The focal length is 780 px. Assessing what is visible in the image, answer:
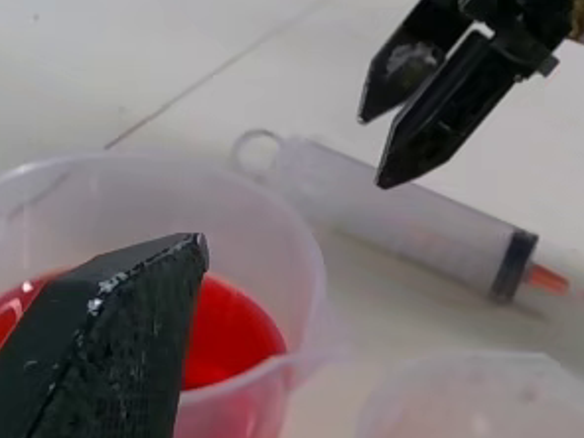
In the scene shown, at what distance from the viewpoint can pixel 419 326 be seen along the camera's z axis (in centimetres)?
33.0

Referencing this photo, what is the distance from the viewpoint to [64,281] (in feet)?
0.266

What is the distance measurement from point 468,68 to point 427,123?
0.084ft

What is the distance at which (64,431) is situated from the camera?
0.219 feet

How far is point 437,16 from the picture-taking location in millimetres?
306

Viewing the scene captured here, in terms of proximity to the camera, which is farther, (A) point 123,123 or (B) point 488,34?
(A) point 123,123

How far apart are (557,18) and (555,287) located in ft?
0.476

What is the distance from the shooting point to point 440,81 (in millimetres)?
281

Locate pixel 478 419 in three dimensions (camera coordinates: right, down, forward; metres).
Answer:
(0.056, 0.060, 0.228)

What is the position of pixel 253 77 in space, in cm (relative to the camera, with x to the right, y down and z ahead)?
(-2.2, -8.6, 47.7)

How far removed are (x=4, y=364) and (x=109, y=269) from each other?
1.7 cm

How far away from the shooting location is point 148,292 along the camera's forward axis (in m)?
0.086

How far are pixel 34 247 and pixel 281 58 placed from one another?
0.304m

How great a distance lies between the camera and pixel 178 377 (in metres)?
0.094

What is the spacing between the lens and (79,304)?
0.247ft

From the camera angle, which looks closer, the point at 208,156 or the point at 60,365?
the point at 60,365

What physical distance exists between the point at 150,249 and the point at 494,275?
0.286 metres

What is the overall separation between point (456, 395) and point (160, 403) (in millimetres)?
156

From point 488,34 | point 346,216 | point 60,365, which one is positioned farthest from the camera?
point 346,216

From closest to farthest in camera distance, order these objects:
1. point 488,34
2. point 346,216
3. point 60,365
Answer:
point 60,365
point 488,34
point 346,216

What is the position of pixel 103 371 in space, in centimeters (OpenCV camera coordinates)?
(-1.7, 1.4, 7.4)

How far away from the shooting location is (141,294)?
0.083m
